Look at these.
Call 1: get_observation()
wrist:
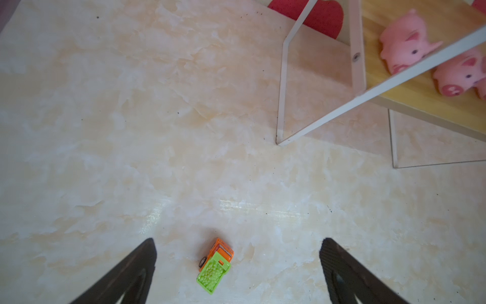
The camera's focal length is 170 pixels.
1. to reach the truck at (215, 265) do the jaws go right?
No
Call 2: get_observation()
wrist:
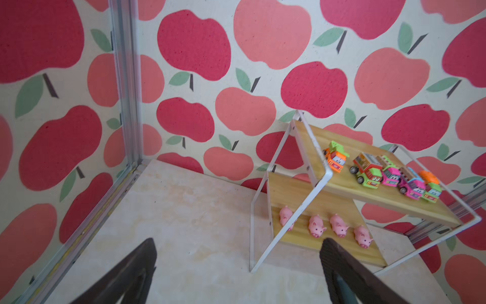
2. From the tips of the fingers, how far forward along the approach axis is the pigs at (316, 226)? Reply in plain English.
Estimated 8.3 inches.
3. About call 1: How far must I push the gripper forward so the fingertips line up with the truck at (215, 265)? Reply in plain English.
Looks like 2.6 inches.
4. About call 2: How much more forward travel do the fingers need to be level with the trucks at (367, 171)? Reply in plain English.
7.1 inches along the approach axis.
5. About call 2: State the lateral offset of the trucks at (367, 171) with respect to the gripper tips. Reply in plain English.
I'd say 8.8 inches to the right.
